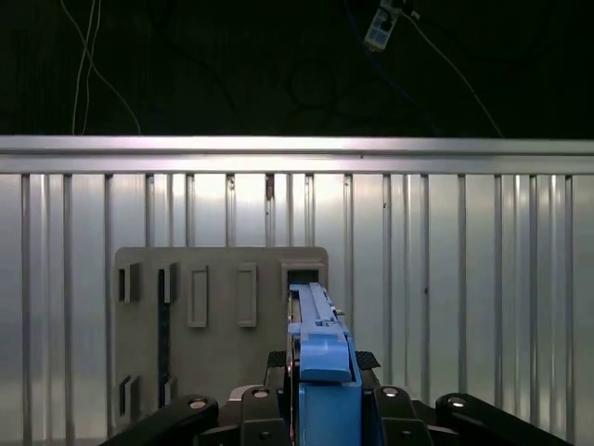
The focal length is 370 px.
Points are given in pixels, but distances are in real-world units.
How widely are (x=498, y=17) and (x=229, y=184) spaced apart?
1.314 meters

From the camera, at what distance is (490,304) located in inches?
15.08

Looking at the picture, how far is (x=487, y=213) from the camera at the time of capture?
384mm

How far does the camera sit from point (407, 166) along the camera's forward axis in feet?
1.239

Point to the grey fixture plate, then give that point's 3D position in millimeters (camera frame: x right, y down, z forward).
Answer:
[218, 325], at (-74, 96, 358)

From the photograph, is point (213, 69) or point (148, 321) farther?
point (213, 69)

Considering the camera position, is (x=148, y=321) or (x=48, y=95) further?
(x=48, y=95)

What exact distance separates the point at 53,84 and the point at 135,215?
1.092 metres

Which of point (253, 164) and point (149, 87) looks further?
point (149, 87)

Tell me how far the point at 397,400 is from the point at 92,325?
34.4 centimetres

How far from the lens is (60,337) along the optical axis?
358 millimetres

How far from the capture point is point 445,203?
381 mm

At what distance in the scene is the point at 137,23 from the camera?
1.162 meters

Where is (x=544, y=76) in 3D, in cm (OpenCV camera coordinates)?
(84.6, -51.0, 123.4)

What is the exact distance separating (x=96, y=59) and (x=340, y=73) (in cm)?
78.1

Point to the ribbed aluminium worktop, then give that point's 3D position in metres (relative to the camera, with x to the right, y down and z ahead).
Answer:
[464,280], at (0.177, 0.055, 0.382)

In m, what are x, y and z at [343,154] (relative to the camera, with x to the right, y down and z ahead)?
(0.050, -0.074, 0.375)

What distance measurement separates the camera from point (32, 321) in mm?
356

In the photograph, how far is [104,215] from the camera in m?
0.361
